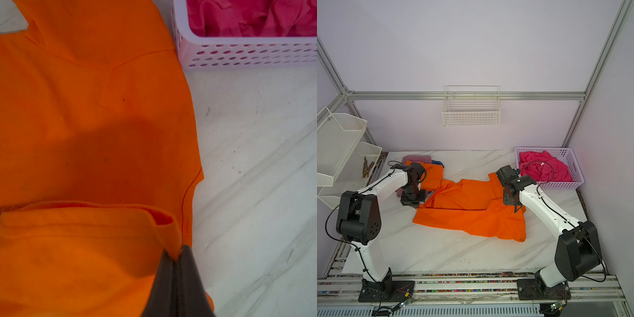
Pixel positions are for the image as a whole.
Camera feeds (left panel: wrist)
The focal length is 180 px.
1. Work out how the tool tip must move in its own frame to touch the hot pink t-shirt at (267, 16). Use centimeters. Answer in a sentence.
The gripper-frame move from the fingertips to the hot pink t-shirt at (267, 16) is 10.9 cm right, 13.2 cm up and 20.0 cm forward.
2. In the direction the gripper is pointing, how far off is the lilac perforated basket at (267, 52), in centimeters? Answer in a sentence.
Ignoring sideways offset, the lilac perforated basket at (267, 52) is ahead of the fingertips along the approach axis by 16.6 cm.
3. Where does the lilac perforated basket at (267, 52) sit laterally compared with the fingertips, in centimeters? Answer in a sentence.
The left/right displacement of the lilac perforated basket at (267, 52) relative to the tool tip is 10.2 cm right.
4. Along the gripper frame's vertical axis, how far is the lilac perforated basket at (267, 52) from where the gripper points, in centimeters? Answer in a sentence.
On the wrist cam picture, the lilac perforated basket at (267, 52) is away from where the fingers aim, vertically, by 9.5 cm up.
